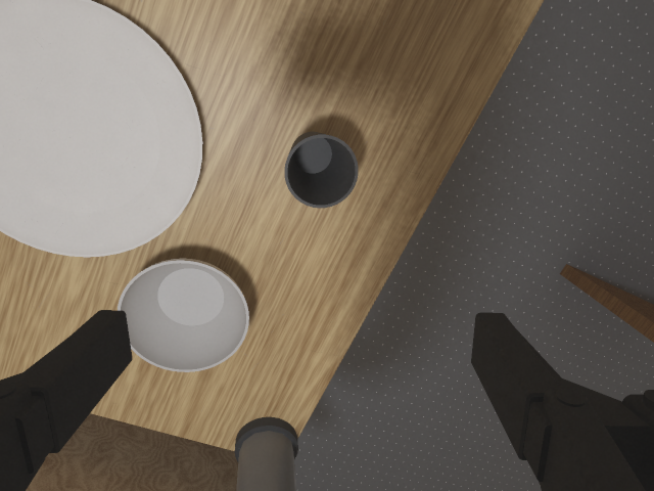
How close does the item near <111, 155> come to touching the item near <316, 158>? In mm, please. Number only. 92
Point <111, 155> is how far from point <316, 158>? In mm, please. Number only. 222
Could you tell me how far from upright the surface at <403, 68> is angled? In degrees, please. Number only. 90
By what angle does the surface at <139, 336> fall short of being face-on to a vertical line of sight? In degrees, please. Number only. 66
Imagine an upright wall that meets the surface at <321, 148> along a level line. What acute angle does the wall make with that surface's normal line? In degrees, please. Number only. 0
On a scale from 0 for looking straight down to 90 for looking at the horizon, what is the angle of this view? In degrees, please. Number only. 23
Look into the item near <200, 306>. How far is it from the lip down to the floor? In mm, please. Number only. 51
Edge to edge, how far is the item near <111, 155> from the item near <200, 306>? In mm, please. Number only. 28
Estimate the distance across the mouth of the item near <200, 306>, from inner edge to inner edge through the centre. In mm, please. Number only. 139
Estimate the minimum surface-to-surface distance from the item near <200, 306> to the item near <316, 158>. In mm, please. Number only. 128
